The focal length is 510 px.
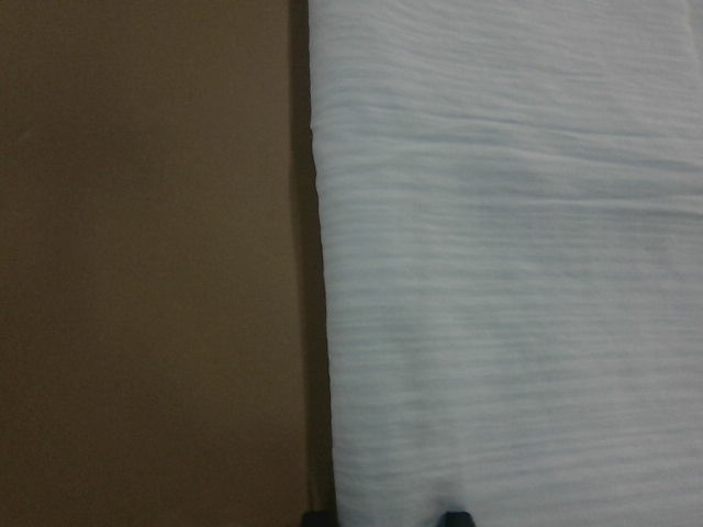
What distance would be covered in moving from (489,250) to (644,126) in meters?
0.087

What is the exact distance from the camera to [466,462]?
0.524ft

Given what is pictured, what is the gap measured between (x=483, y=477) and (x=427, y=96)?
132 millimetres

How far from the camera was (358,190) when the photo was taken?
173mm

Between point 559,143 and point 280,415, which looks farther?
point 559,143

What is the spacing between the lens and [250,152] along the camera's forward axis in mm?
175

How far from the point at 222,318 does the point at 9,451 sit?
0.069 meters

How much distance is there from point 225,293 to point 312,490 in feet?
0.216

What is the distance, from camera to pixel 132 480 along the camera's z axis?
14.6 centimetres

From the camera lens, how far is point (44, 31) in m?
0.174

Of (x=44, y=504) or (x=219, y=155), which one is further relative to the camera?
(x=219, y=155)

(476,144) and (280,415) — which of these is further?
(476,144)

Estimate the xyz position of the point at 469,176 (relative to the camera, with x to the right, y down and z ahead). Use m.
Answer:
(0.041, -0.032, 0.180)

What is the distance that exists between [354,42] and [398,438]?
14.0 cm

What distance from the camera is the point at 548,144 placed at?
18.9 cm

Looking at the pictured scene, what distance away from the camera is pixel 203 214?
0.168 m

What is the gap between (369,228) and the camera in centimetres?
17.0

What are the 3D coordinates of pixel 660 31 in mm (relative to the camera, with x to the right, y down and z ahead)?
(133, -101, 218)

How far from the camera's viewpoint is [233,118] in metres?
0.177

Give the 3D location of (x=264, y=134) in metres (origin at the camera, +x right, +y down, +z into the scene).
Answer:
(-0.031, -0.046, 0.178)

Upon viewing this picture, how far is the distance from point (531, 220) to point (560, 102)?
0.052 m
